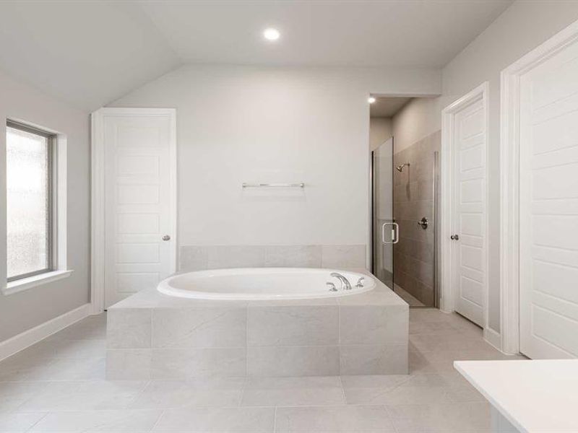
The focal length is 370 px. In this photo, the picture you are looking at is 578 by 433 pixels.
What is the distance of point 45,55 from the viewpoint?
2.57 metres

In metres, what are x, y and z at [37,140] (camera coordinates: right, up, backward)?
(-2.02, 0.61, -3.08)

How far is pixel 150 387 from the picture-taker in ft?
6.89

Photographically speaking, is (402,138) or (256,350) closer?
(256,350)

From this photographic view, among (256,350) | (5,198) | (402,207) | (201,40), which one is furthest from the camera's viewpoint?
(402,207)

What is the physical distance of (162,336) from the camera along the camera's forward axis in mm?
2204

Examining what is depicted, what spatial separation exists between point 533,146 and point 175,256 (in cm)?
304

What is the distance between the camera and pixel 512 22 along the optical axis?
2455mm

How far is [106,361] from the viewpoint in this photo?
2200mm

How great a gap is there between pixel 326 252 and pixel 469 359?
1544 millimetres

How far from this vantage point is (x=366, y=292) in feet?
8.11

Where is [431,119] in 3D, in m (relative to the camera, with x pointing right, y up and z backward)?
(1.50, 1.02, -3.82)

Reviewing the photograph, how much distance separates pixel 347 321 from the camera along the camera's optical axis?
2203 millimetres

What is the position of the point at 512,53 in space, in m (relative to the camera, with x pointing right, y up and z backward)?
(1.51, 1.10, -2.45)

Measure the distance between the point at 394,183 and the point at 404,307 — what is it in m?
2.51

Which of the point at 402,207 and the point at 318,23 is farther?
the point at 402,207

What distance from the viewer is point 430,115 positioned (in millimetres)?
3859

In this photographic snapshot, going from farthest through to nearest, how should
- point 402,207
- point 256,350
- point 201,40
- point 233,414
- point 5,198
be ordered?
point 402,207, point 201,40, point 5,198, point 256,350, point 233,414

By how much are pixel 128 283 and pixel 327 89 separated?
268cm

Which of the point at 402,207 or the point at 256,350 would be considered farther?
the point at 402,207

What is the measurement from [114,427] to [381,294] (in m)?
1.64

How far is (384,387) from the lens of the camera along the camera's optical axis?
204cm

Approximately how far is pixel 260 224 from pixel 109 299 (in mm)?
1617
